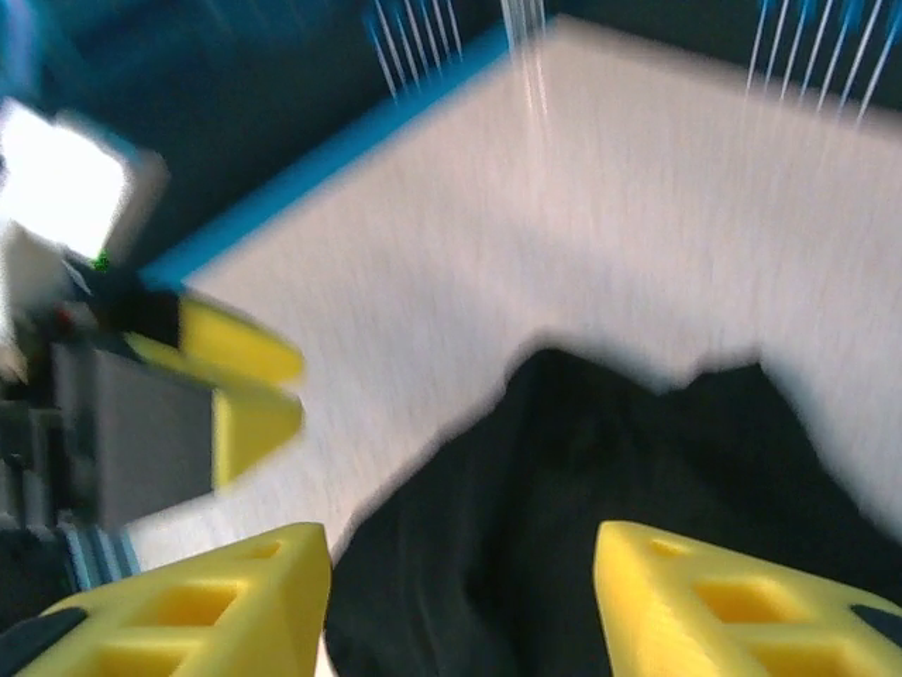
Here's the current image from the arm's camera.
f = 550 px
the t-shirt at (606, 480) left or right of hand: right
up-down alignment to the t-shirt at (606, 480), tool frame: down 111 mm
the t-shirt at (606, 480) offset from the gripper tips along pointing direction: 150 mm
